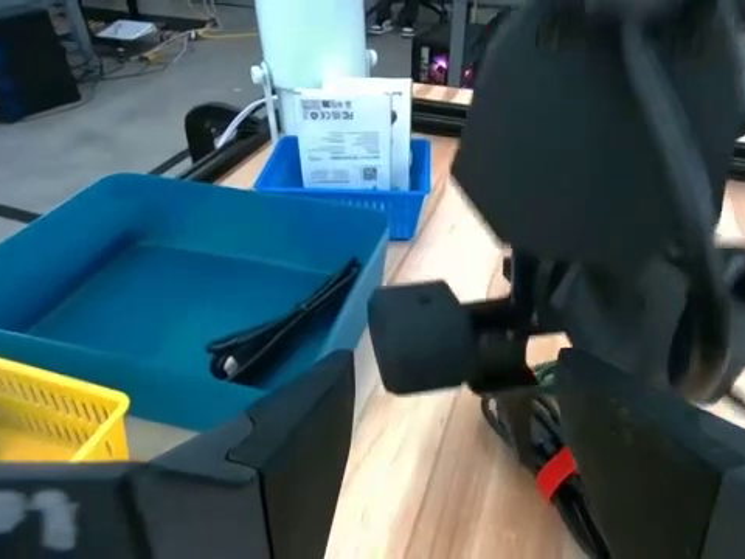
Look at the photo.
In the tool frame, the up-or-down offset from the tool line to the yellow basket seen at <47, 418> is 114 mm down.
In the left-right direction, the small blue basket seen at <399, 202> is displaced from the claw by 24 mm left.
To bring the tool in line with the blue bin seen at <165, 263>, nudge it left.
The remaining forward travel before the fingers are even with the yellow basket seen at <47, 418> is 144 mm.
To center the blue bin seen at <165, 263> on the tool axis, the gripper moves 228 mm left and 75 mm down.
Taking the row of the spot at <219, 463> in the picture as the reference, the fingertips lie above it.
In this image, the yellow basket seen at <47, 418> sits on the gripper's left.
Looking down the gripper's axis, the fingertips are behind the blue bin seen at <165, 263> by 317 mm.
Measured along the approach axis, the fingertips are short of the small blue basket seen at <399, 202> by 341 mm.
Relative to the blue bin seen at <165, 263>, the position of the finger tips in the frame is lower.
